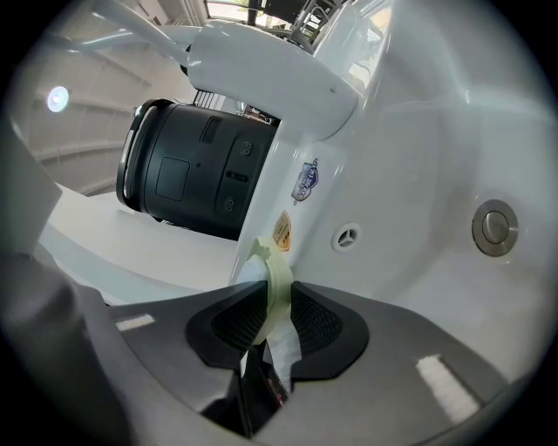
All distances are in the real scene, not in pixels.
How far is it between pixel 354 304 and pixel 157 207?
651mm

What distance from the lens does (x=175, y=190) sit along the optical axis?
16.48 inches

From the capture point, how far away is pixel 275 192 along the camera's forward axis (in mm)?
151

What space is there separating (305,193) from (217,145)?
481 mm

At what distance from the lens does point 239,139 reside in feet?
1.459

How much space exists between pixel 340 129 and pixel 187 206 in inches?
21.52

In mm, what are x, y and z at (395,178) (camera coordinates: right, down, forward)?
(84, -31, 77)

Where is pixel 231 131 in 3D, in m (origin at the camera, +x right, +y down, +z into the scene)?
(-0.185, -0.338, 0.431)

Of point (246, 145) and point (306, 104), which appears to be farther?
point (246, 145)

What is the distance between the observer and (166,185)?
0.402 m

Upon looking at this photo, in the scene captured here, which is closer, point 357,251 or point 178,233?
point 357,251

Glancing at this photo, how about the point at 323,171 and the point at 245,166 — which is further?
the point at 245,166

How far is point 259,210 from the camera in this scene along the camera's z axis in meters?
0.166

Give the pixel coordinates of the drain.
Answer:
(495, 227)

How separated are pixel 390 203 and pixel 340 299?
79 mm

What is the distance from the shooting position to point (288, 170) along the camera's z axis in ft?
0.449

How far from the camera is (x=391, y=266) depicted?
0.350ft

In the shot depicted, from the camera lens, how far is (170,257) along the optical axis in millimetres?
297
